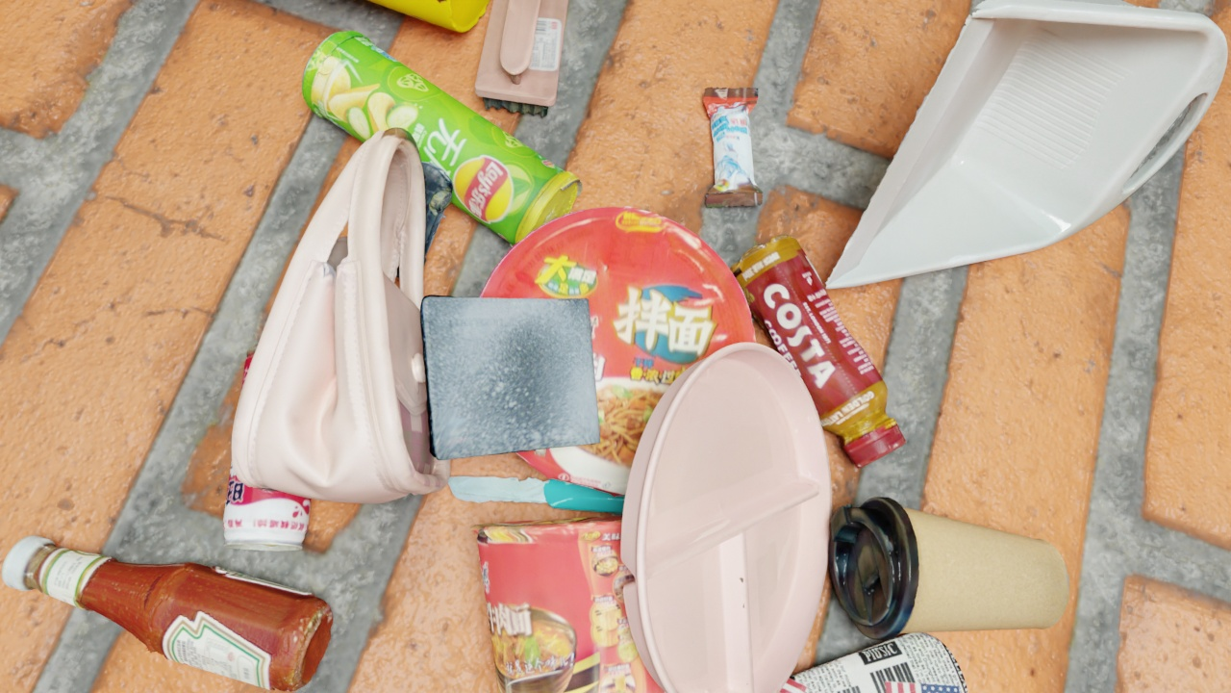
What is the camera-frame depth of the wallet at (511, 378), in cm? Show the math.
Edges: (425, 378), (595, 378)
True size parallel to the image plane ≈ 10.5 cm
Apparent size = 595 − 425 = 170 px
Focal length ≈ 880 px
Distance = focal length × true size ÷ apparent size = 880 × 10.5 ÷ 170 = 54.4 cm
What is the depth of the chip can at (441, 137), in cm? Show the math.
Edges: (311, 54), (558, 217)
True size parallel to the image plane ≈ 22.4 cm
Apparent size = √((558 − 311)² + (217 − 54)²) = 296 px
Distance = focal length × true size ÷ apparent size = 880 × 22.4 ÷ 296 = 66.6 cm
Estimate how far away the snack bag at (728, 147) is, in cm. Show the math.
Edges: (731, 87), (733, 207)
True size parallel to the image plane ≈ 9.7 cm
Apparent size = √((733 − 731)² + (207 − 87)²) = 120 px
Distance = focal length × true size ÷ apparent size = 880 × 9.7 ÷ 120 = 71.1 cm
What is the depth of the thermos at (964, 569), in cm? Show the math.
Edges: (829, 572), (1061, 555)
True size parallel to the image plane ≈ 15.7 cm
Apparent size = √((1061 − 829)² + (572 − 555)²) = 233 px
Distance = focal length × true size ÷ apparent size = 880 × 15.7 ÷ 233 = 59.3 cm
